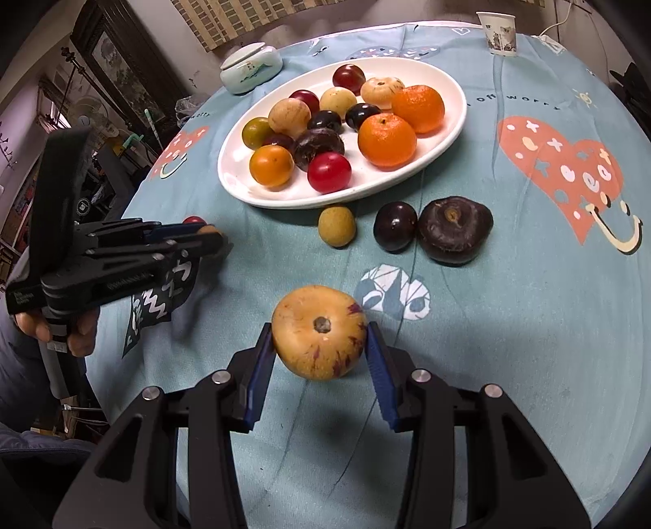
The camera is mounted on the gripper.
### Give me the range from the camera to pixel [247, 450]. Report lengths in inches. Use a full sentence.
The distance from the camera to pixel [247, 450] is 5.0 in.

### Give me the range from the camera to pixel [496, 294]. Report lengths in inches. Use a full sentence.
The distance from the camera to pixel [496, 294] is 4.7 in.

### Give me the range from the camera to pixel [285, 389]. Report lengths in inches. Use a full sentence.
The distance from the camera to pixel [285, 389] is 5.5 in.

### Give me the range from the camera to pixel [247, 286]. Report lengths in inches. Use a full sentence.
The distance from the camera to pixel [247, 286] is 7.3 in.

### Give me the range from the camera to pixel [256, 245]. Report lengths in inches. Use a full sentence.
The distance from the camera to pixel [256, 245] is 7.9 in.

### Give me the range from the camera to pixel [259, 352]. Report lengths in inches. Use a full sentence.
The distance from the camera to pixel [259, 352] is 3.6 in.

